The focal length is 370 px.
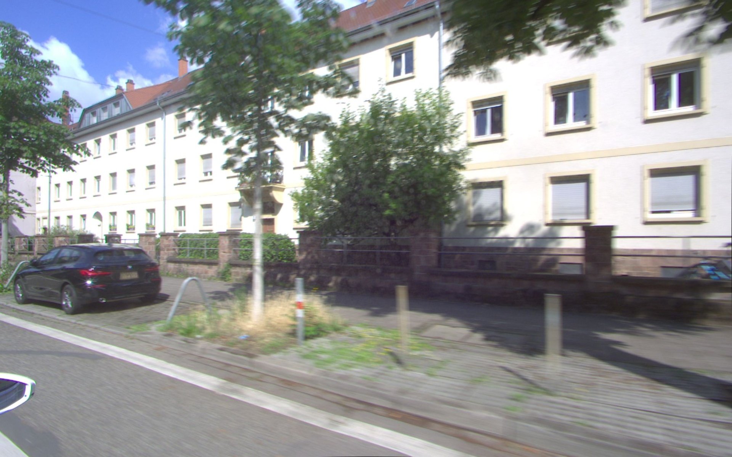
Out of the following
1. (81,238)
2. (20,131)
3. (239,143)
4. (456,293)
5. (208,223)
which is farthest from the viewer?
(208,223)

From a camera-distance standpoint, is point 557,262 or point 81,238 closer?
point 557,262

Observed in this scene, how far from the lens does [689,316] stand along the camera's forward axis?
6.22 meters

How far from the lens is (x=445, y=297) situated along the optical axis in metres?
8.45

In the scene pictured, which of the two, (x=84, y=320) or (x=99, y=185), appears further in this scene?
(x=99, y=185)

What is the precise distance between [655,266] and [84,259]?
15058mm

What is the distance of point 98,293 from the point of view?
779 cm

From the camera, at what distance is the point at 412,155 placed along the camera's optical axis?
14295mm

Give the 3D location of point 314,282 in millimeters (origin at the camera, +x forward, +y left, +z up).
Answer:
(10493, 1453, -1265)

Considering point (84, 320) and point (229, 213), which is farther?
point (229, 213)

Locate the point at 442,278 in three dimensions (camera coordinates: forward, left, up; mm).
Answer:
(8587, -1748, -951)

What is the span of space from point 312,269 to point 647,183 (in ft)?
34.2

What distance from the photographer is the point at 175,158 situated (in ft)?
82.0

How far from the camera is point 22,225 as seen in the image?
37.0 metres

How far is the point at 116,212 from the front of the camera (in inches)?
1167

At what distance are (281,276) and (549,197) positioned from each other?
30.5 ft

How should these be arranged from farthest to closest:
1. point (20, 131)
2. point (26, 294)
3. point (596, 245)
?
point (20, 131), point (26, 294), point (596, 245)

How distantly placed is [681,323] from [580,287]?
1531 millimetres

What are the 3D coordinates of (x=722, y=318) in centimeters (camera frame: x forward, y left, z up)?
(601, -571, -128)

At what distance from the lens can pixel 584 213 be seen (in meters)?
12.4

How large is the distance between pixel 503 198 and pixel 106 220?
30.7 metres

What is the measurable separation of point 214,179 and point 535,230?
18.2m

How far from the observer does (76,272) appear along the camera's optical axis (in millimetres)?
7769
